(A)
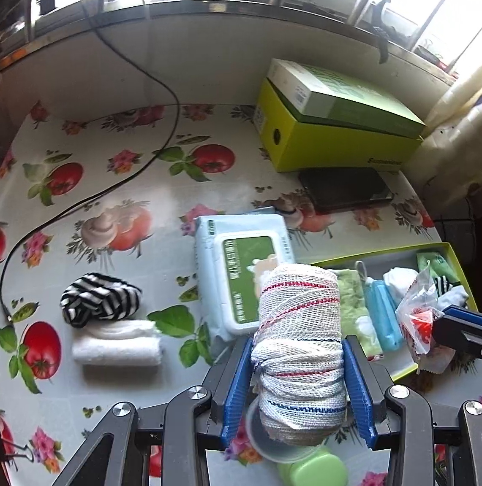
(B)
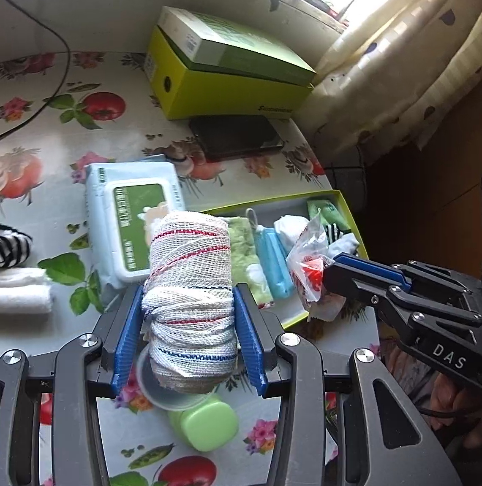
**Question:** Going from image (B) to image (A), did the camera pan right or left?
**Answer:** left

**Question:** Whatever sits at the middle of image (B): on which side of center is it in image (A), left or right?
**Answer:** right

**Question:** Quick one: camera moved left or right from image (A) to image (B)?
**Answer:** right

